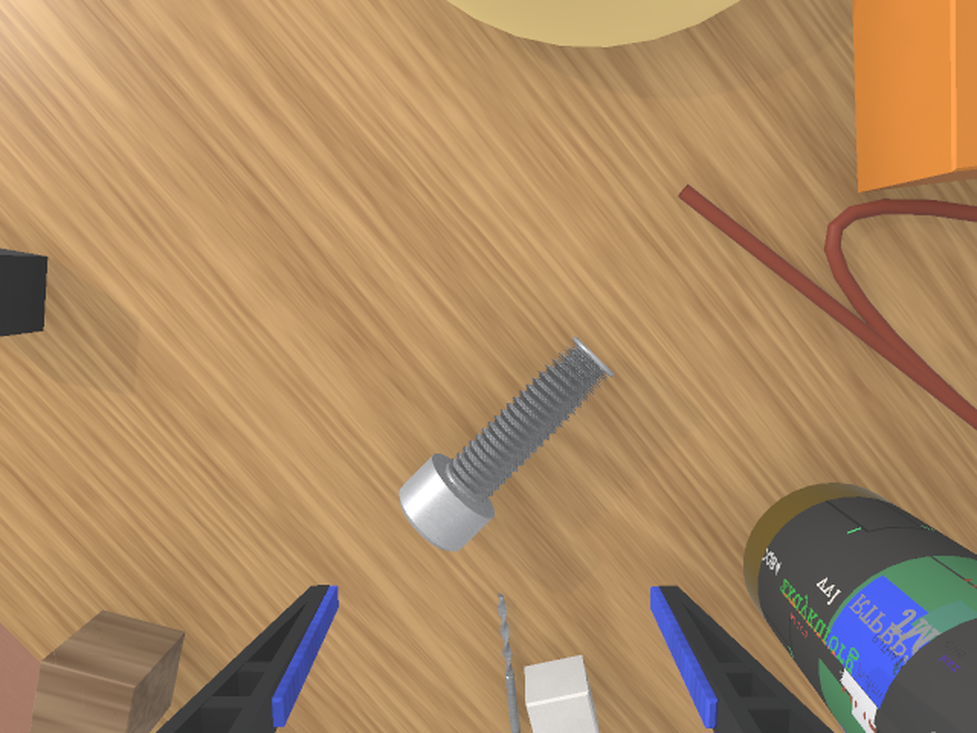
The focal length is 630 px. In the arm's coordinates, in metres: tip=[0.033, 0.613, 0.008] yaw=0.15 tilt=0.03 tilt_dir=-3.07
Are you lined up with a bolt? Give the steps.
Bolt: pixel (480, 469)
Spot straight below the gripper: (501, 464)
Gap right in the picture ≈ -0.007 m
Gap up in the picture ≈ -0.002 m
Picture right, in the arm's axes = (cos(yaw), sin(yaw)) = (cos(0.15), sin(0.15)) = (0.989, 0.149)
Picture up, in the arm's axes = (-sin(yaw), cos(yaw)) = (-0.149, 0.989)
Move = gap right × picture right + gap up × picture up = -0.007 × (0.989, 0.149) + (-0.002) × (-0.149, 0.989) = (-0.007, -0.003) m
Goal = tip + move = (0.033, 0.613) + (-0.007, -0.003) = (0.026, 0.610) m
Length of the move = √((-0.007)² + (-0.003)²) = 0.008 m
Lined up (within 0.02 m)? 0.008 < 0.02, so yes
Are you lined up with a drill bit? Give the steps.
Drill bit: pixel (509, 669)
Spot straight below the gripper: (501, 464)
Gap right in the picture ≈ 0.001 m
Gap up in the picture ≈ -0.091 m
Picture right, in the arm's axes = (cos(yaw), sin(yaw)) = (cos(0.15), sin(0.15)) = (0.989, 0.149)
Picture up, in the arm's axes = (-sin(yaw), cos(yaw)) = (-0.149, 0.989)
Move = gap right × picture right + gap up × picture up = 0.001 × (0.989, 0.149) + (-0.091) × (-0.149, 0.989) = (0.015, -0.090) m
Goal = tip + move = (0.033, 0.613) + (0.015, -0.090) = (0.048, 0.523) m
Length of the move = √(0.015² + (-0.090)²) = 0.091 m
Lined up (within 0.02 m)? 0.091 ≥ 0.02, so no
